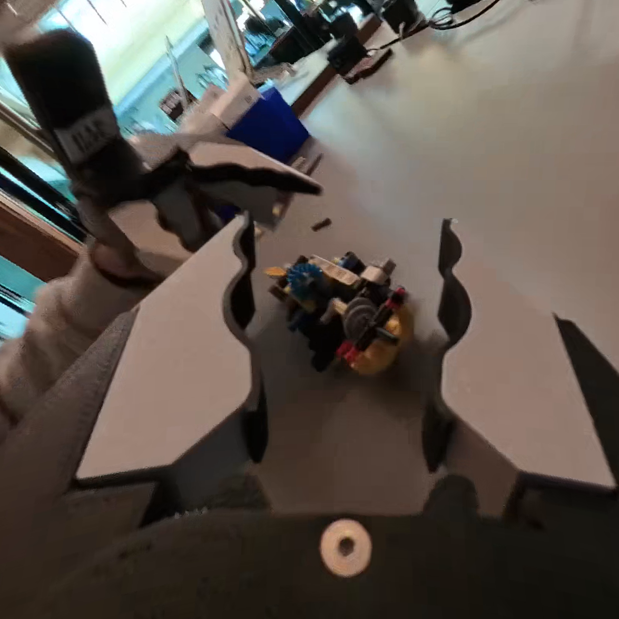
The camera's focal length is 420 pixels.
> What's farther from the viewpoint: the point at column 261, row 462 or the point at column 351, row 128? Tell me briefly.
My answer is the point at column 351, row 128.
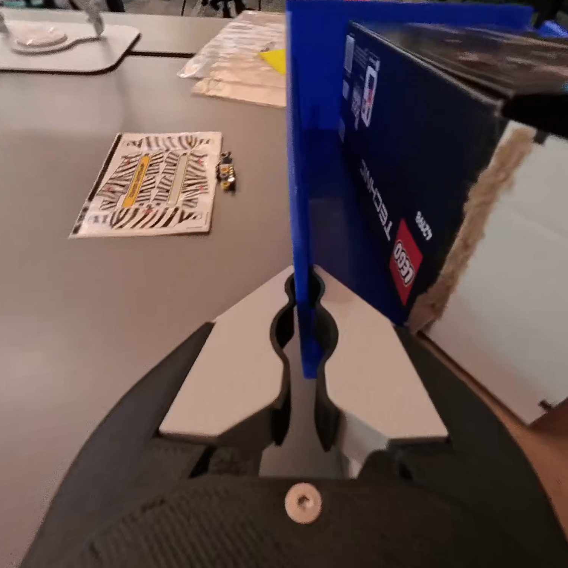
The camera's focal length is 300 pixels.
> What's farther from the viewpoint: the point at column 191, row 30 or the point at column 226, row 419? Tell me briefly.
My answer is the point at column 191, row 30.
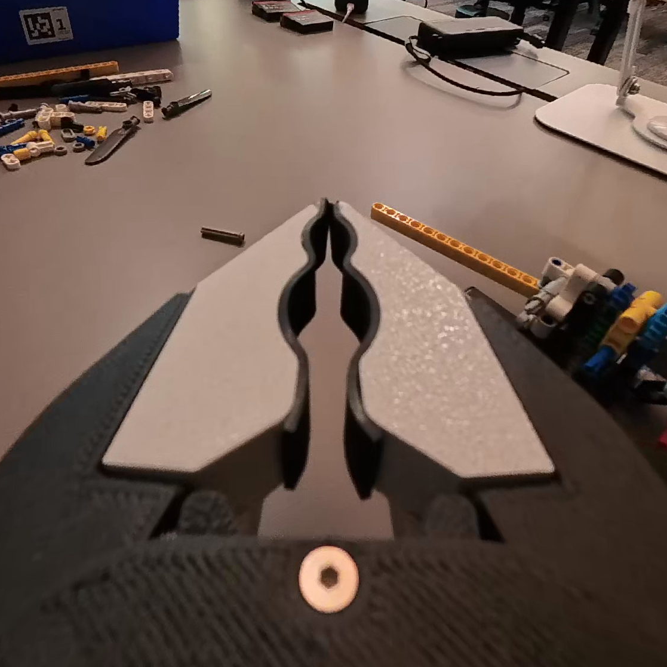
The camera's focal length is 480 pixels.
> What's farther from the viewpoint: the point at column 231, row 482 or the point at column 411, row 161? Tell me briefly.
My answer is the point at column 411, row 161.
